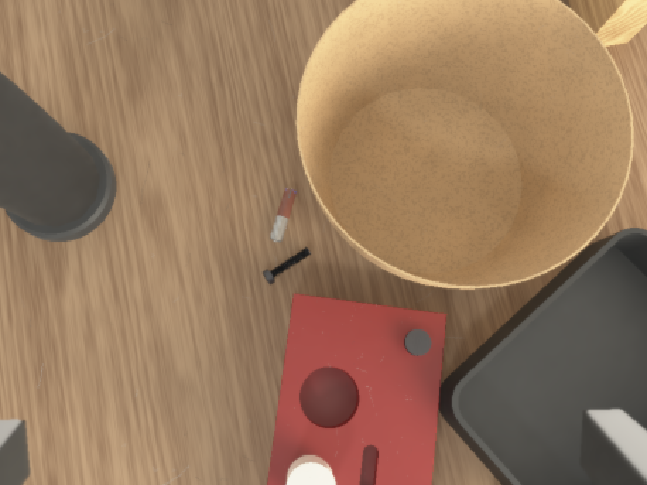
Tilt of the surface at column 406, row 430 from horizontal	0 deg
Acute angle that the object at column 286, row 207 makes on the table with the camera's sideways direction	74 deg
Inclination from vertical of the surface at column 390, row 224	90 deg
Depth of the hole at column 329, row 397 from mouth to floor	22 millimeters
